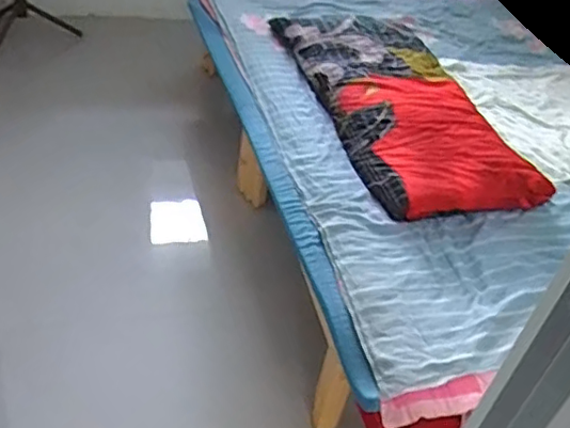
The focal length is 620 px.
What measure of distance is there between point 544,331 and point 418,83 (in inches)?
50.27

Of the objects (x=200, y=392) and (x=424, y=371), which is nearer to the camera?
(x=424, y=371)

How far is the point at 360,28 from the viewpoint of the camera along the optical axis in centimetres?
217.4

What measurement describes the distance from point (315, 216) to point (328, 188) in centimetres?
11.3

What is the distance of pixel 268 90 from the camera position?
1945mm

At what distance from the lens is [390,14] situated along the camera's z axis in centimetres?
243.1

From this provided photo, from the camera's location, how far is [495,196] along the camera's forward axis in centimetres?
161.1

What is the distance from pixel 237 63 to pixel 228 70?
40mm

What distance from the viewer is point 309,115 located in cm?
186.2

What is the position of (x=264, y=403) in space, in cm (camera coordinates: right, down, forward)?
(-6.5, 59.8, 195.5)

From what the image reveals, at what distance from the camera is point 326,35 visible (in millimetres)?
2121

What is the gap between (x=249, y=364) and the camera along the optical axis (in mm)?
2009

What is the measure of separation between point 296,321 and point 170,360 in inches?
16.82

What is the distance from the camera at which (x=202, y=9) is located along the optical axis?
7.686 ft

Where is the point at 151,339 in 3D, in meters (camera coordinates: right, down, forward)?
(-0.426, 0.401, 1.979)

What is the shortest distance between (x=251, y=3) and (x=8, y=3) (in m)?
1.055

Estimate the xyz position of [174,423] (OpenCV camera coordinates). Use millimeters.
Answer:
(-350, 662, 1968)

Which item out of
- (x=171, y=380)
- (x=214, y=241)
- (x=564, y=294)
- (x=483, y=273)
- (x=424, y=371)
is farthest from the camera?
(x=214, y=241)

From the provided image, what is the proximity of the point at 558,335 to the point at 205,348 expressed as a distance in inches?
56.81

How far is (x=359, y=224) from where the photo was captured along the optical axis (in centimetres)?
153.9

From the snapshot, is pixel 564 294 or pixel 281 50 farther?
pixel 281 50

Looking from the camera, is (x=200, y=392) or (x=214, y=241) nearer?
(x=200, y=392)

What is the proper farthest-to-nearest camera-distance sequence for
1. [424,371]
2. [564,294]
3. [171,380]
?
[171,380], [424,371], [564,294]
